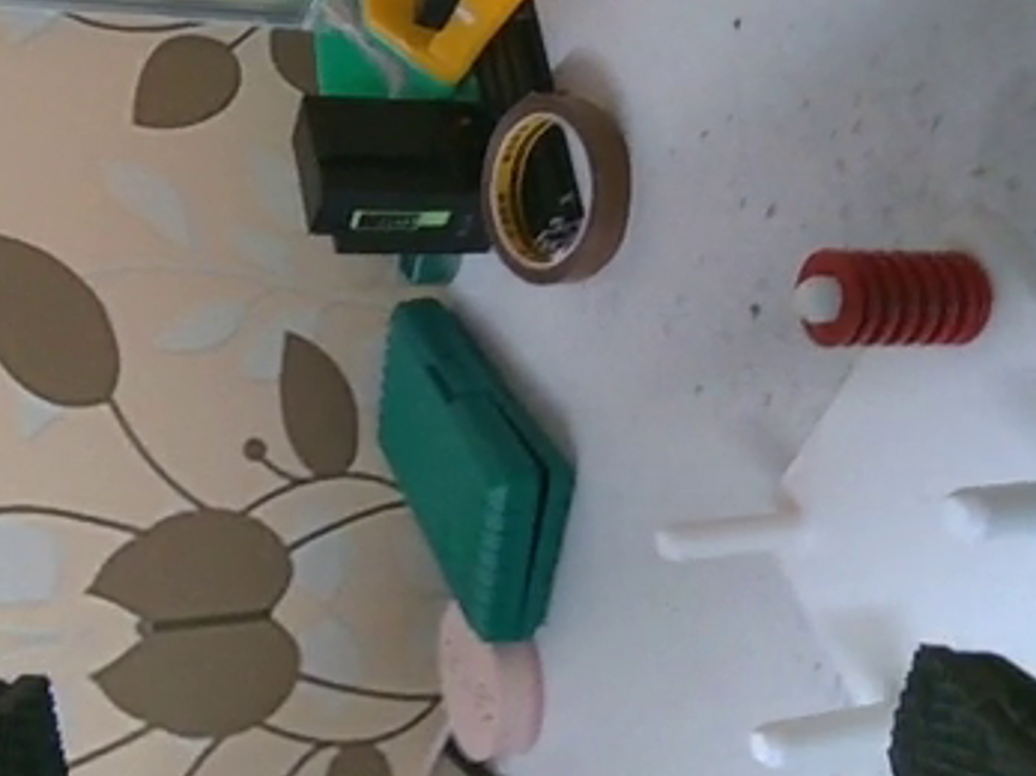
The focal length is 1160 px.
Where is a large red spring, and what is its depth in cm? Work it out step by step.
Pixel: (861, 296)
Opposite edges: (894, 252), (894, 344)
Size in the image = 344 - 252 = 92 px
True size: about 2.7 cm
Depth = focal length * true size / size in the image = 1160 * 2.7 / 92 = 34.0 cm
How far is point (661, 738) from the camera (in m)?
0.558
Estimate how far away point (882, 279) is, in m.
0.337
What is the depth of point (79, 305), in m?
0.804
